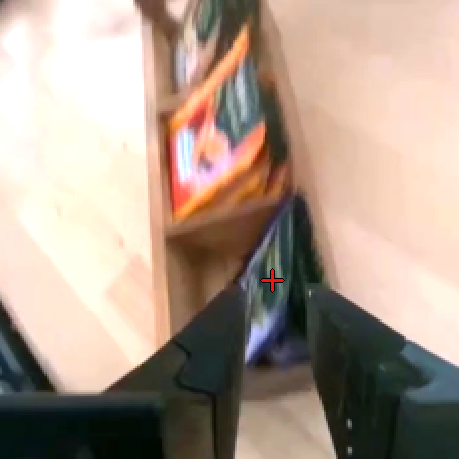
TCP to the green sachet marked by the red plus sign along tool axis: 2.0 inches.
